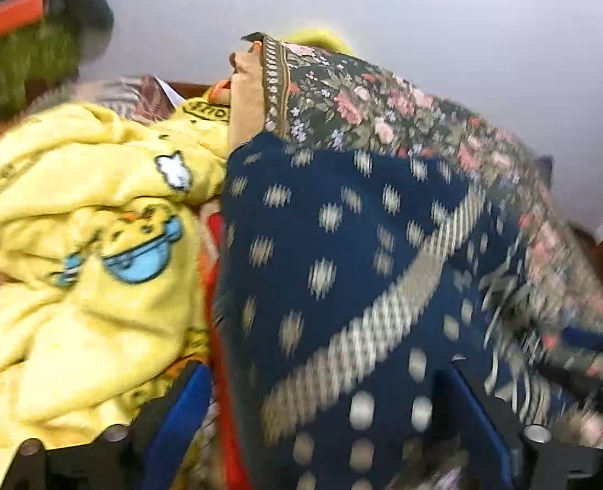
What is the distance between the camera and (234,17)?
1.046 metres

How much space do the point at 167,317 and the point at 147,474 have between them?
17.4cm

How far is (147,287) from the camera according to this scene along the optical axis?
220 mm

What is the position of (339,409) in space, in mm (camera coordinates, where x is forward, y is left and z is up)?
(97, -12, -52)

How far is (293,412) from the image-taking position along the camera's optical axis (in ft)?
0.338

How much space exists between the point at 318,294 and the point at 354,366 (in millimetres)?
28

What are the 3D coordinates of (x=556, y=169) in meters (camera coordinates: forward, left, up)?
(1.403, -1.360, 0.450)

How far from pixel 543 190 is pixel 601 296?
274 millimetres

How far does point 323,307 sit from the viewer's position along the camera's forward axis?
0.113m

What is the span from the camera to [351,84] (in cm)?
48.4

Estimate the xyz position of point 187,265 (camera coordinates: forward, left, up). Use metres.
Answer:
(0.260, 0.092, -0.015)

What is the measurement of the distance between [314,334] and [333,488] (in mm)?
55

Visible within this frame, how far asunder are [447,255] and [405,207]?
0.034 metres

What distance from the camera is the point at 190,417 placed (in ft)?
0.302

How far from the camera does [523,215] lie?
1.474 feet

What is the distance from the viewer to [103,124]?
0.969ft

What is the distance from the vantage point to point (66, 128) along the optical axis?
261 millimetres

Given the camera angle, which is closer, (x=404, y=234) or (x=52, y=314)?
(x=404, y=234)

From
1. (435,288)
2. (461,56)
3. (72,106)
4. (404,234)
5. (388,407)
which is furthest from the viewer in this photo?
(461,56)

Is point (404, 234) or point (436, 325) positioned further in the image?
point (404, 234)

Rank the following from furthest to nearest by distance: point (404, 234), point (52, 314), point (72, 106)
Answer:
1. point (72, 106)
2. point (52, 314)
3. point (404, 234)

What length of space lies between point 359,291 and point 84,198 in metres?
0.241

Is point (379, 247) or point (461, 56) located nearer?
point (379, 247)
